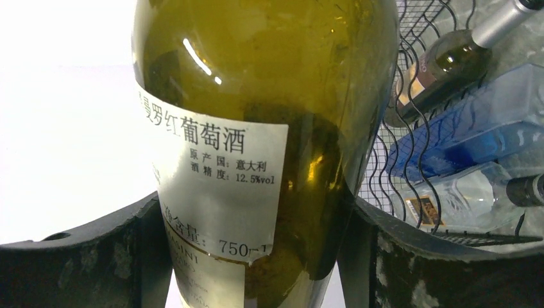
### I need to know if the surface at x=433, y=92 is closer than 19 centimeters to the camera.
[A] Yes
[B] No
B

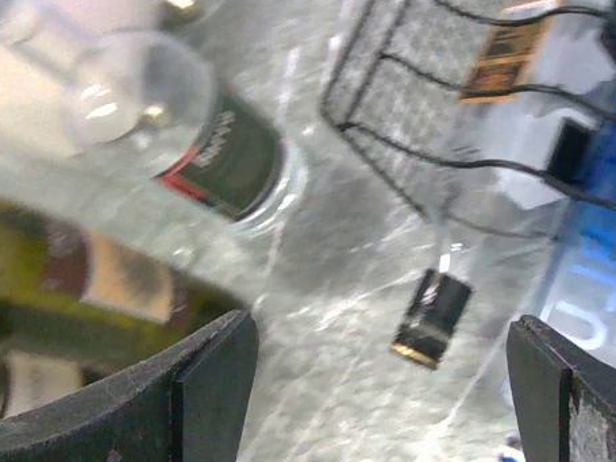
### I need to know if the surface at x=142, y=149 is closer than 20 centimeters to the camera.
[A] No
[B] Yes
A

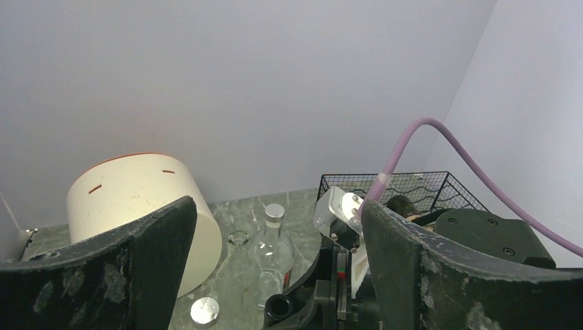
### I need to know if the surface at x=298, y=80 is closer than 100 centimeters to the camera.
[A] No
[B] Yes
B

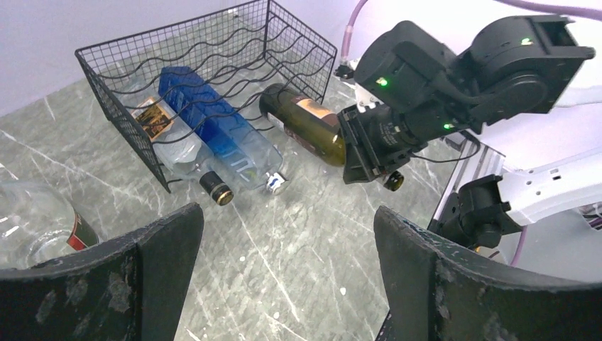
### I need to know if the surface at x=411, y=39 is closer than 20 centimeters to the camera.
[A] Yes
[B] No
B

